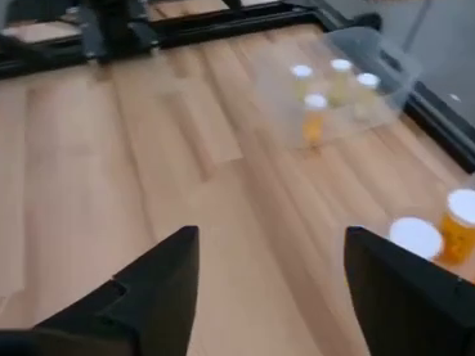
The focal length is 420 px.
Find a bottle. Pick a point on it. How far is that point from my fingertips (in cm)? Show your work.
Where the fingertips would meet: pixel (279, 243), depth ≈ 10.9 cm
Bottle: pixel (316, 104), depth ≈ 51.8 cm
Forward = object depth - fingertip depth = 51.8 - 10.9 = 40.9 cm
Right of the fingertips ≈ 8.5 cm
Down from the fingertips ≈ -10.3 cm
Total distance = √(forward² + right² + down²) = √(40.9² + 8.5² + (-10.3)²) = 43.0 cm
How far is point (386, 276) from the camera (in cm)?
8.3
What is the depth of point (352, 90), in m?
0.65
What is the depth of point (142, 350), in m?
0.06
